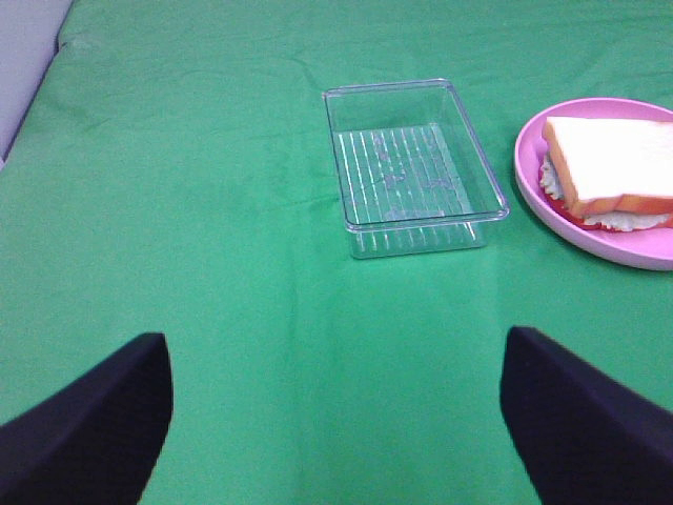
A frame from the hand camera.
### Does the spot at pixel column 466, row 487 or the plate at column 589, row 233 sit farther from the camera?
The more distant is the plate at column 589, row 233.

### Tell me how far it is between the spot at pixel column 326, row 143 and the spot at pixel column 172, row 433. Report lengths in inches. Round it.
roughly 12 in

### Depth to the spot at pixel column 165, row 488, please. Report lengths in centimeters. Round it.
Approximately 33 cm.

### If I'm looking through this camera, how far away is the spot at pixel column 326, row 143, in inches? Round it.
Its depth is about 22 in.

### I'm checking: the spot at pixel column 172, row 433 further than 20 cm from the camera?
yes

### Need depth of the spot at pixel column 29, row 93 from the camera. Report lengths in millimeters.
601 mm.

